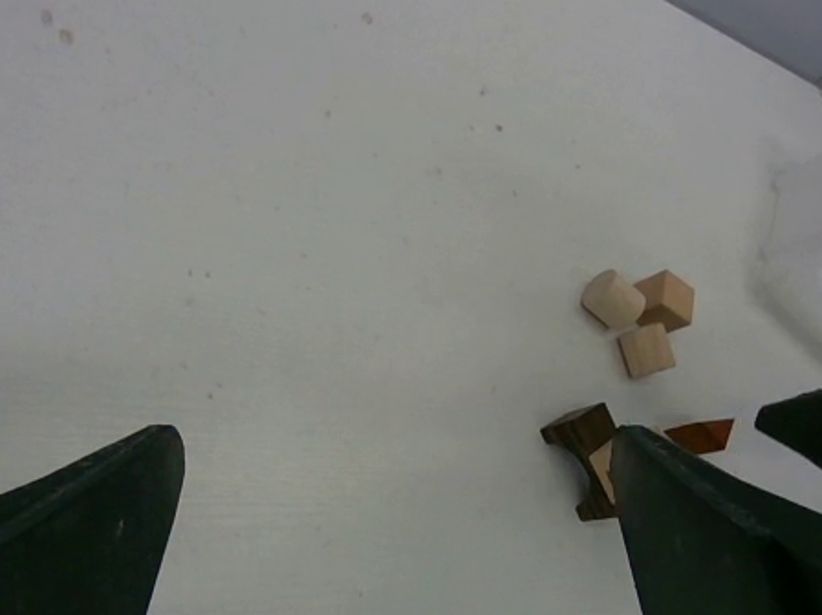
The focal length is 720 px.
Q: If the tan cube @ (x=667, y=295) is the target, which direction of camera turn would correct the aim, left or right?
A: right
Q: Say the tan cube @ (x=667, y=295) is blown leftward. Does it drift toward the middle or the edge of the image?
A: the middle
